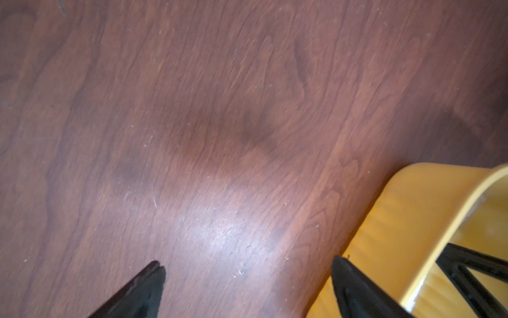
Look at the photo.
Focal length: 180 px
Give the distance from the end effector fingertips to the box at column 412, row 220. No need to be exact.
5 in.
